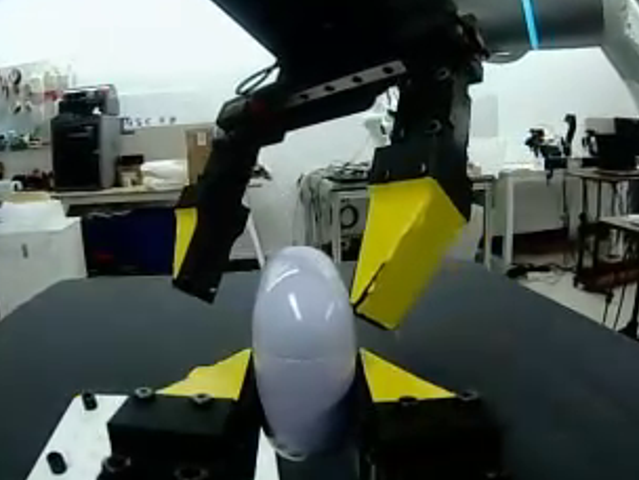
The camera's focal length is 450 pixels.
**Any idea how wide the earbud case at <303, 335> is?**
around 24 mm

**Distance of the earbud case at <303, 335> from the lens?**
around 96 mm

